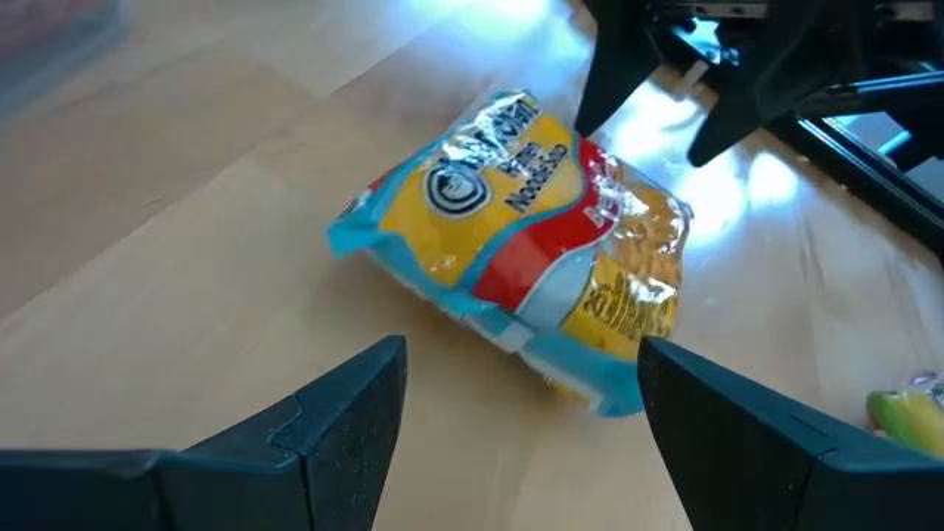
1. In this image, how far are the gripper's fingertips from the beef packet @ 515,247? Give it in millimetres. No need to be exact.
About 53 millimeters.
